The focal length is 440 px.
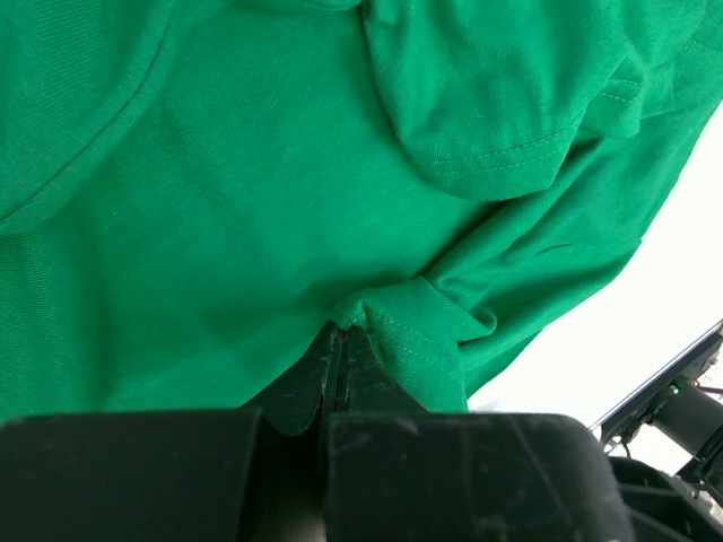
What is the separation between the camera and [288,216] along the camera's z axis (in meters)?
0.135

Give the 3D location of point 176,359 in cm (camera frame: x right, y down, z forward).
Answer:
(-6.0, 2.6, 14.2)

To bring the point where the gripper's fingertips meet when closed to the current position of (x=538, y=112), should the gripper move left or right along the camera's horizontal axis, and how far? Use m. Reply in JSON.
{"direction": "right", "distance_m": 0.056}

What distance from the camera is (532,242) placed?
0.194 m

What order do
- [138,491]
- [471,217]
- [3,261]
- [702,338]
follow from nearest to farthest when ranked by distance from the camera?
[138,491] → [3,261] → [471,217] → [702,338]

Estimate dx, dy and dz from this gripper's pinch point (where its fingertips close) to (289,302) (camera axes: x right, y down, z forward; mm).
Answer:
(-20, -8, 4)

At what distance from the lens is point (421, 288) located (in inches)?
6.91

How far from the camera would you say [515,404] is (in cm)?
31.4

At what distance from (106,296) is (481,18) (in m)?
0.124

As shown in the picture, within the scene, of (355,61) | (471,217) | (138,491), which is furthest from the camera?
(471,217)

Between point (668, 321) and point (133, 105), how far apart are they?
0.455 metres

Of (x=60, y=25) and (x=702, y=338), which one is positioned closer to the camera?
(x=60, y=25)

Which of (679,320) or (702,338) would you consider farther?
(702,338)

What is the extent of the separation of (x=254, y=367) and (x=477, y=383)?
0.144 metres

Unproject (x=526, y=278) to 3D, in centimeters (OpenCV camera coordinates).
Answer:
(8.3, 0.0, 22.5)

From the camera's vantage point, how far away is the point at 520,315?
230 mm

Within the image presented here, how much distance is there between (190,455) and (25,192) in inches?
3.13

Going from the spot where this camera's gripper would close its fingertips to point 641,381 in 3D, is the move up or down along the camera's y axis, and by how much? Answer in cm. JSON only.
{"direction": "down", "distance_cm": 9.2}

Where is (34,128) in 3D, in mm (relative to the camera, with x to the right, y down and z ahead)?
(-60, -27, 80)

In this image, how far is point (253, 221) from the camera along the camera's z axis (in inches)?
5.10

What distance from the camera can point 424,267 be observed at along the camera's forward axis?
18.1 cm

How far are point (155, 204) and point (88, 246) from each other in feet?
0.061

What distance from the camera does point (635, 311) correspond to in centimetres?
33.9

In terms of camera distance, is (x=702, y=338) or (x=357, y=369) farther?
(x=702, y=338)

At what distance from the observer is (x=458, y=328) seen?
188 millimetres

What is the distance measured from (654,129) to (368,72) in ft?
0.487

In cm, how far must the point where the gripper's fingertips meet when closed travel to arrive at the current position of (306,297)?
1.9
